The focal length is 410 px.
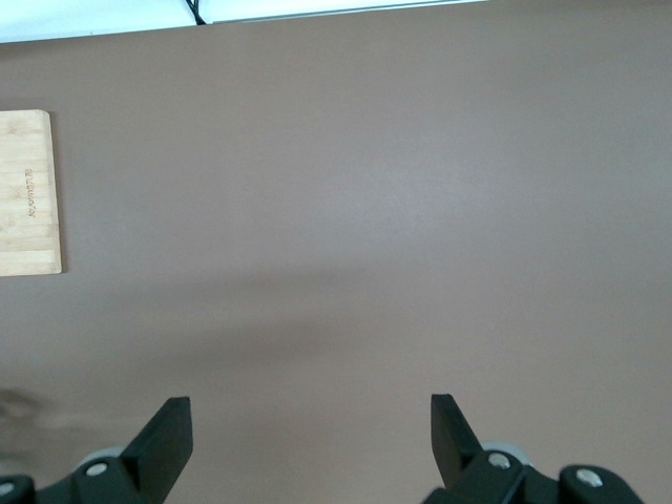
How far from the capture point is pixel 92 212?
600 mm

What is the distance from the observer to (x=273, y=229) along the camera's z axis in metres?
0.595

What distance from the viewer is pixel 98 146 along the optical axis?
59.5 cm

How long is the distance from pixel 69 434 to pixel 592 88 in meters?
0.931

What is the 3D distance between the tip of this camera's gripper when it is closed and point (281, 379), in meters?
0.467

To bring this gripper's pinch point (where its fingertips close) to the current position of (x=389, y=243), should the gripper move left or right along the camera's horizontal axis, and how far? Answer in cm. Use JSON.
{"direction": "right", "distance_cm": 8.4}

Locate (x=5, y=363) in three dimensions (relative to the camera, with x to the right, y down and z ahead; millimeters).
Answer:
(-508, 168, 615)

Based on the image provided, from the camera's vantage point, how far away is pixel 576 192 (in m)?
0.581

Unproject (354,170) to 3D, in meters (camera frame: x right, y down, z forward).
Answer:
(0.023, -0.120, 0.588)

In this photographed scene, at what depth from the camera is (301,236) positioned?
1.952 feet

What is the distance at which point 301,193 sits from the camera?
591 millimetres

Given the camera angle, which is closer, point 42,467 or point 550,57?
point 550,57

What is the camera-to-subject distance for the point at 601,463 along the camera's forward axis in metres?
0.601

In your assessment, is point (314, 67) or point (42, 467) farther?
point (42, 467)

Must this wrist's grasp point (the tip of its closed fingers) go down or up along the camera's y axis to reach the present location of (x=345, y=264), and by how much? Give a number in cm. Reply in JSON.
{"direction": "up", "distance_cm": 4.5}

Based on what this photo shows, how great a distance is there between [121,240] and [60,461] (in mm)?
357

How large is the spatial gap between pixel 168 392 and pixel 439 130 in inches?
22.00

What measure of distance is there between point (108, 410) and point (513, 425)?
61.4 cm

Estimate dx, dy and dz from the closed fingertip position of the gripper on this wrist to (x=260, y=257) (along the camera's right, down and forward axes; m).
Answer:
(-0.103, -0.054, 0.434)

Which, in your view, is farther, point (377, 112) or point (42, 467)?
point (42, 467)

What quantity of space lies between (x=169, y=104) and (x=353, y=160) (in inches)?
11.05

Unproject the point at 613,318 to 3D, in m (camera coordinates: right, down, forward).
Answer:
(0.403, 0.095, 0.589)

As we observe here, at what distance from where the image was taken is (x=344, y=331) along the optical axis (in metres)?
0.600

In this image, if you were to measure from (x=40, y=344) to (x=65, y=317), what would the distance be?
0.192 ft

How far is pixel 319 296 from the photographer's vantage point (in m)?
0.599
